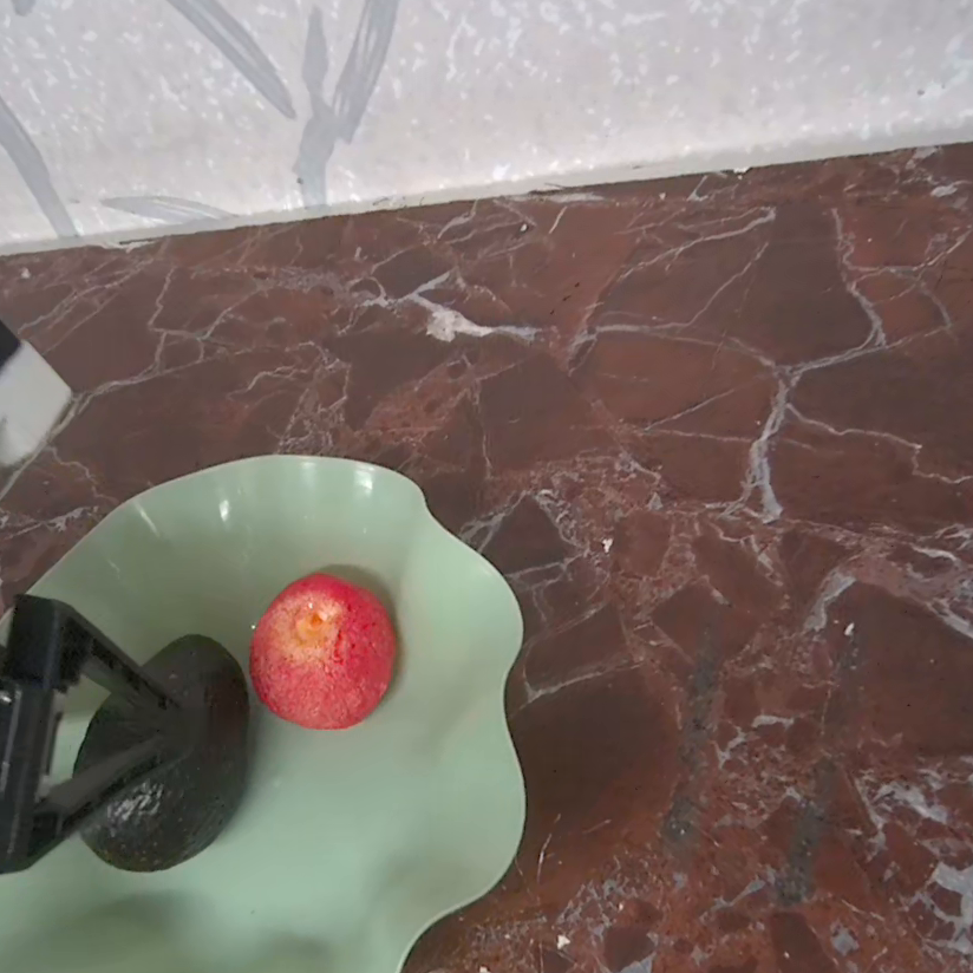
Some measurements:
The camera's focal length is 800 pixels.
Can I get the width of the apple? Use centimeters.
Close to 5.5 centimetres.

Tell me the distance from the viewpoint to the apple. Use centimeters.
Depth: 30.1 centimetres.

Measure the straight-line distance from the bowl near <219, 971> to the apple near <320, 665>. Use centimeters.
My estimate is 10.9 centimetres.

